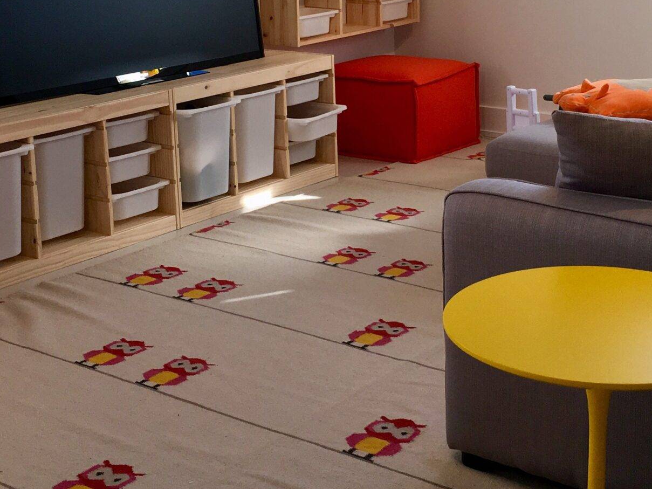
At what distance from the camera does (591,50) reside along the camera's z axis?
16.7ft

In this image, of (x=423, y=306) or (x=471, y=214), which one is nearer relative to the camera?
(x=471, y=214)

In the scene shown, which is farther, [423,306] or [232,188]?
[232,188]

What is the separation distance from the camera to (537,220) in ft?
6.84

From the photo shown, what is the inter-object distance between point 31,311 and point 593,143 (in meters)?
1.91

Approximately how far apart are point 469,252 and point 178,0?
233 cm

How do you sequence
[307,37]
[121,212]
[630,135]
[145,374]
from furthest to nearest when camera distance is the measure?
[307,37]
[121,212]
[145,374]
[630,135]

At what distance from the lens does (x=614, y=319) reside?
65.5 inches

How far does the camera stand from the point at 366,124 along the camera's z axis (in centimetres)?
506

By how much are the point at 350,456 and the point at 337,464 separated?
0.04 meters

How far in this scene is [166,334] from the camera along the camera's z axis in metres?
3.18

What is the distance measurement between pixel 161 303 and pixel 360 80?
194 centimetres

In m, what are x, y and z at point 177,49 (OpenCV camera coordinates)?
(-0.55, -0.73, 4.18)

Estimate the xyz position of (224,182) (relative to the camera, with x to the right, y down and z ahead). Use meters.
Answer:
(-0.38, -0.24, 4.27)

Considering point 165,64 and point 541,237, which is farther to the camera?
point 165,64

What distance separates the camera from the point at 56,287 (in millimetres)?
3570

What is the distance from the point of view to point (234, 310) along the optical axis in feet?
10.9

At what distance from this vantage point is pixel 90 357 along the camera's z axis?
9.99 ft

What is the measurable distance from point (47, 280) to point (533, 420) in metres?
1.94

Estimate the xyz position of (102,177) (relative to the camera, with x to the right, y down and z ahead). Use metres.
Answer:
(-0.75, -0.23, 3.81)

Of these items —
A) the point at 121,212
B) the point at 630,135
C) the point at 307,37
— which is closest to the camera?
the point at 630,135

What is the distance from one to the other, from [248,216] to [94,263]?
2.30 ft

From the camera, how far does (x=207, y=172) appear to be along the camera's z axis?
418 centimetres
